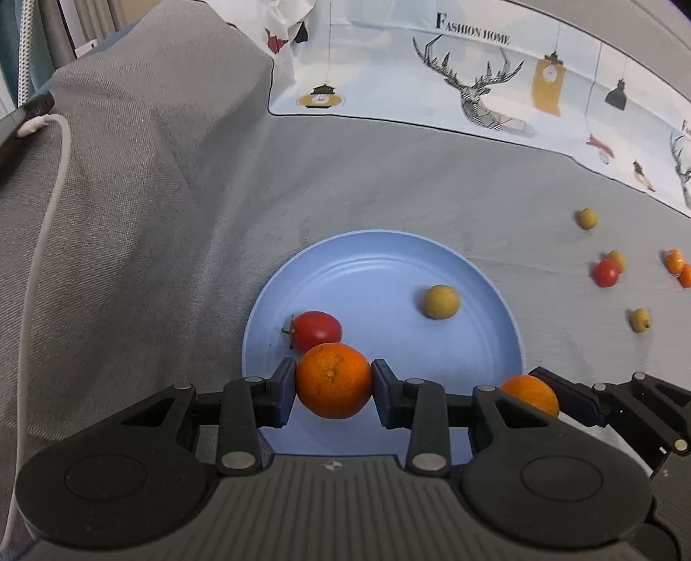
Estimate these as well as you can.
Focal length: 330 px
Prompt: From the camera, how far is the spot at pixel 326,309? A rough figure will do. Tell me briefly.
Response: The spot at pixel 326,309 sits 0.24 m from the camera.

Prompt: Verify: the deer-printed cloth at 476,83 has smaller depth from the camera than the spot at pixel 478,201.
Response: no

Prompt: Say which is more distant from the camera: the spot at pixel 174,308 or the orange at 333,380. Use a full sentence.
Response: Of the spot at pixel 174,308 and the orange at 333,380, the more remote from the camera is the spot at pixel 174,308.

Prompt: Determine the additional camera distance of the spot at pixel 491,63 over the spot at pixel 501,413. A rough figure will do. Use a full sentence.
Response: Along the optical axis, the spot at pixel 491,63 is offset behind the spot at pixel 501,413 by 0.33 m.

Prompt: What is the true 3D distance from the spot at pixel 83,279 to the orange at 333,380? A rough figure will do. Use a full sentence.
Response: The Euclidean distance from the spot at pixel 83,279 to the orange at 333,380 measures 0.13 m.

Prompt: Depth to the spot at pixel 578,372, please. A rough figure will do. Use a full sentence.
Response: The scene depth at the spot at pixel 578,372 is 0.23 m.

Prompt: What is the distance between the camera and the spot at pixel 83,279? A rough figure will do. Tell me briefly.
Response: The depth of the spot at pixel 83,279 is 0.12 m.

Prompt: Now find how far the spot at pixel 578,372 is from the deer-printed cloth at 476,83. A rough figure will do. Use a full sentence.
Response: The deer-printed cloth at 476,83 and the spot at pixel 578,372 sit about 0.46 m from each other.

